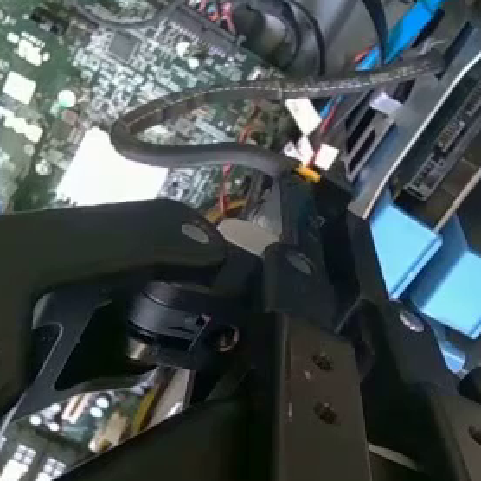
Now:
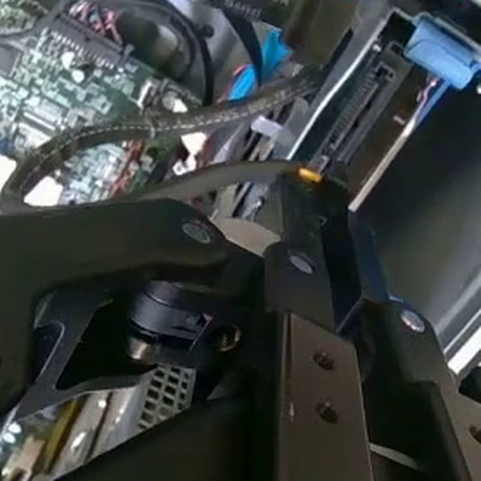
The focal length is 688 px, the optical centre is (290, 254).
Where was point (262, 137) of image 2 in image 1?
[377, 114]
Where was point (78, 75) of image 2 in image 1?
[193, 62]
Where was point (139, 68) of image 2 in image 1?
[248, 57]
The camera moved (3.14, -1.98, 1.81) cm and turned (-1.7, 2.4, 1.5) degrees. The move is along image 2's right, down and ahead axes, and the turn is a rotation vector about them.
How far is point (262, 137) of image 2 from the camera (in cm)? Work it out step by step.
Match in image 1: (377, 114)
Lens distortion: small
Corrected for the turn = (377, 114) rotated by (1.7, -2.4, -1.5) degrees = (344, 91)
Shift in x = 344 - 262 = 82 px
Pixels from centre = 344 - 290 = 54 px
Depth = (focal length * move right - pixels from centre * move ahead) / shift = (688 * 3.14 - 54 * 1.81) / 82 = (2160.32 - 97.74) / 82 = 2062.58 / 82 = 25.2 cm
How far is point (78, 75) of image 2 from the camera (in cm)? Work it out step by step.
Match in image 1: (193, 62)
Lens distortion: small
Corrected for the turn = (193, 62) rotated by (1.7, -2.4, -1.5) degrees = (157, 41)
Shift in x = 157 - 78 = 79 px
Pixels from centre = 157 - 290 = -133 px
Depth = (focal length * move right - pixels from centre * move ahead) / shift = (688 * 3.14 - (-133) * 1.81) / 79 = (2160.32 - (-240.73)) / 79 = 2401.05 / 79 = 30.4 cm
